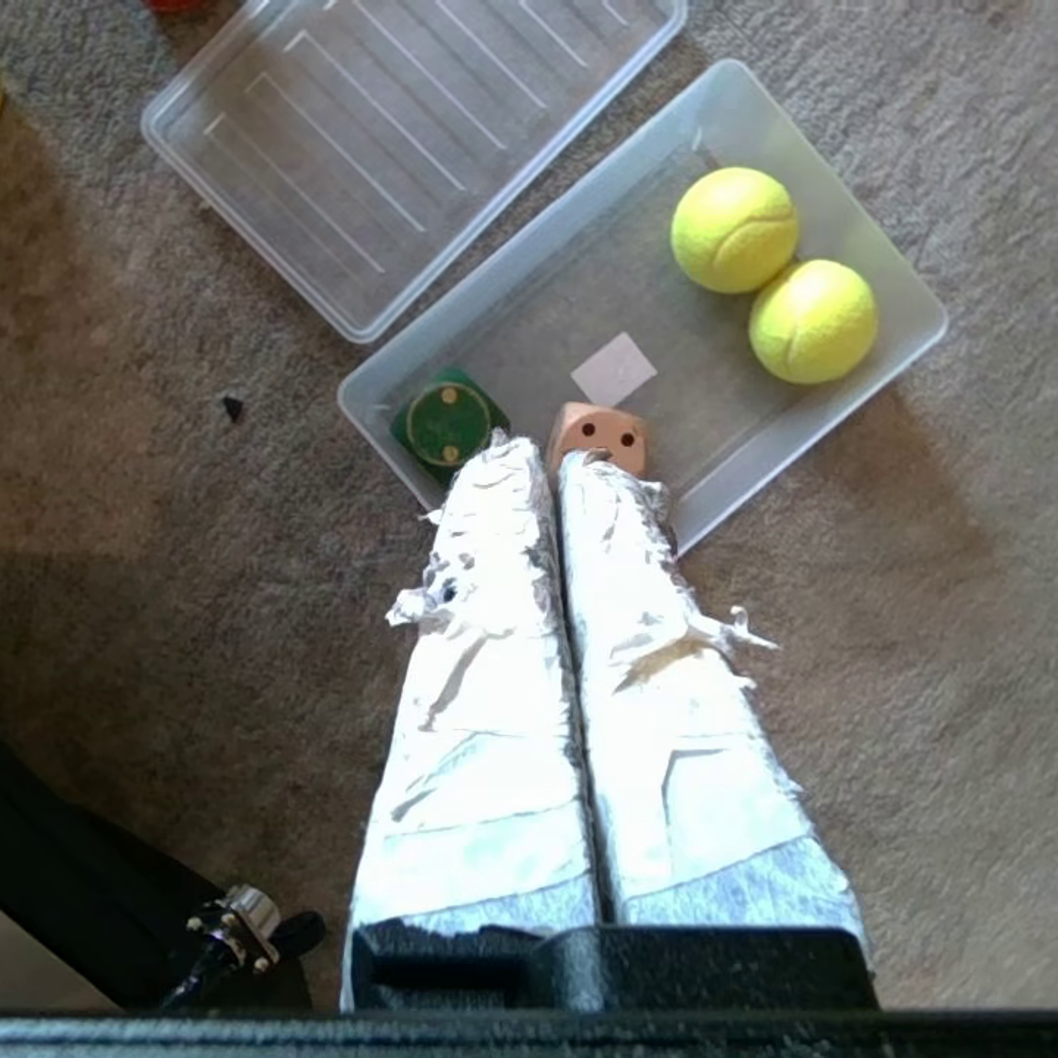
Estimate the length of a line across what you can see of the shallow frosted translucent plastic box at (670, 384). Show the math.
Actual size ≈ 20.3 cm
Edges: (531, 222), (759, 489)
Apparent size = √((759 - 531)² + (489 - 222)²) = 351 px
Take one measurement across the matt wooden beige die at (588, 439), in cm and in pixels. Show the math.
Actual size ≈ 5.2 cm
Edges: (552, 438), (647, 441)
Apparent size = √((647 - 552)² + (441 - 438)²) = 95 px
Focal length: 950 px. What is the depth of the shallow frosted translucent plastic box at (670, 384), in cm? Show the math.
Distance from the camera = focal length × actual size / apparent size = 950 × 20.3 / 351 = 54.9 cm
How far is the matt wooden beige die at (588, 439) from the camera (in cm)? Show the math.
Distance from the camera = focal length × actual size / apparent size = 950 × 5.2 / 95 = 52.0 cm
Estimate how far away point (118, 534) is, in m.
0.58
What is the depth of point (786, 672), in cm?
57.5
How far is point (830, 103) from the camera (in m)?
0.56
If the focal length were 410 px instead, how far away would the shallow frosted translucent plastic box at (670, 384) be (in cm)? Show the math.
Distance from the camera = focal length × actual size / apparent size = 410 × 20.3 / 351 = 23.7 cm
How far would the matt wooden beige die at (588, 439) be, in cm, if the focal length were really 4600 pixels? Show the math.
Distance from the camera = focal length × actual size / apparent size = 4600 × 5.2 / 95 = 251.8 cm
